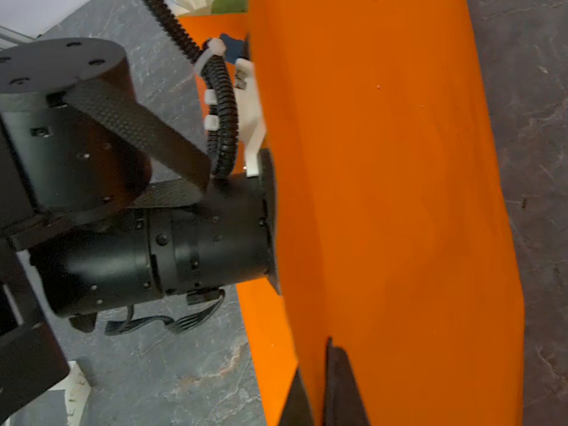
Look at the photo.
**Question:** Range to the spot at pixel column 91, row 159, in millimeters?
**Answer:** Roughly 157 mm from the viewpoint.

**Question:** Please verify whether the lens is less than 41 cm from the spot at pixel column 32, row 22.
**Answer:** No

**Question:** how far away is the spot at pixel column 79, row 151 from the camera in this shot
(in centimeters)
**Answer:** I'd estimate 15.4 cm.

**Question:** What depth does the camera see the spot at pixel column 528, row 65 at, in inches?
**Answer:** The spot at pixel column 528, row 65 sits about 8.6 in away.

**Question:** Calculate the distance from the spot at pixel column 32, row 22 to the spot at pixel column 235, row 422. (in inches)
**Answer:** About 27.3 in apart.

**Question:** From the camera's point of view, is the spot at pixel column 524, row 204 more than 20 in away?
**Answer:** No

